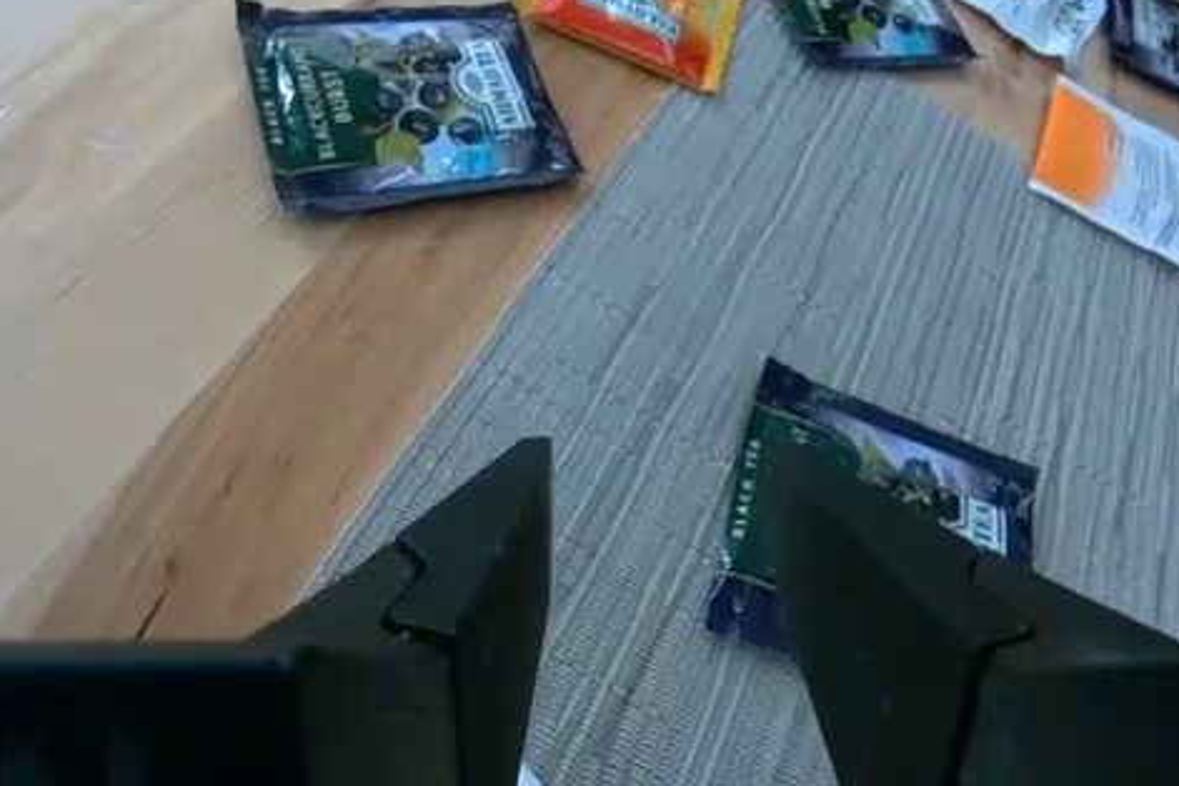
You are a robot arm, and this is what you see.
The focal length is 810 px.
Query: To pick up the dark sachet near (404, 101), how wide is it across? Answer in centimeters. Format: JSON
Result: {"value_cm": 7.2}
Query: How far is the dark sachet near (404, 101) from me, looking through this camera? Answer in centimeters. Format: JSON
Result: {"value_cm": 20.3}
